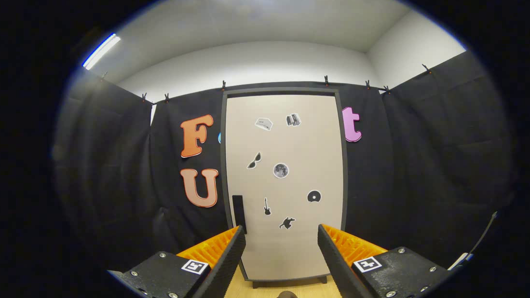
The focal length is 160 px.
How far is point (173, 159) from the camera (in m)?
1.061
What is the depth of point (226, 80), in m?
1.186
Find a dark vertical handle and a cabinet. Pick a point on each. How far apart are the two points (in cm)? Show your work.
Dark vertical handle: at (239, 213), depth: about 41.7 cm
Cabinet: at (285, 185), depth: about 43.9 cm
Gap across the image: about 16.1 cm
Depth gap = 43.9 - 41.7 = 2.2 cm
Distance = sqrt(gap across the image^2 + depth gap^2) = sqrt(16.1^2 + 2.2^2) = 16.2 cm
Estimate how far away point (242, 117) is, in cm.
43.1
